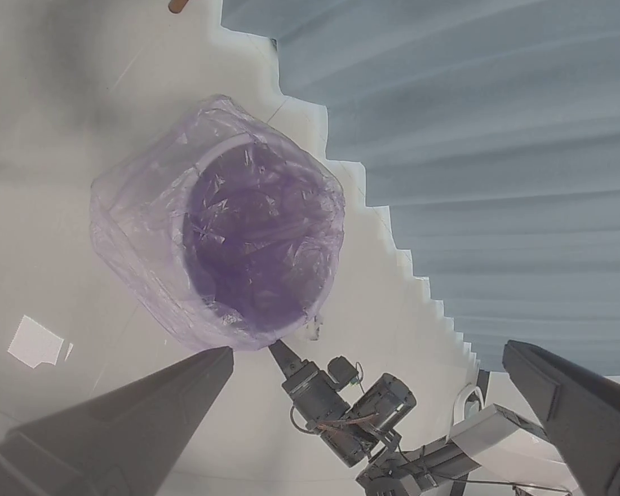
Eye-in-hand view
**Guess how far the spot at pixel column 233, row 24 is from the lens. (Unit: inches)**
18.1

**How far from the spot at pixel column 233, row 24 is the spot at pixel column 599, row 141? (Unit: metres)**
0.768

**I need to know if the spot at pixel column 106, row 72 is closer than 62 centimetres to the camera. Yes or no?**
yes

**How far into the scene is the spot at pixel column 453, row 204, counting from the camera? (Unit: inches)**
29.5

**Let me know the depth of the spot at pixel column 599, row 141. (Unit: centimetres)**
37.8

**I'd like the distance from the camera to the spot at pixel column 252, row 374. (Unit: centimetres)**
60.4

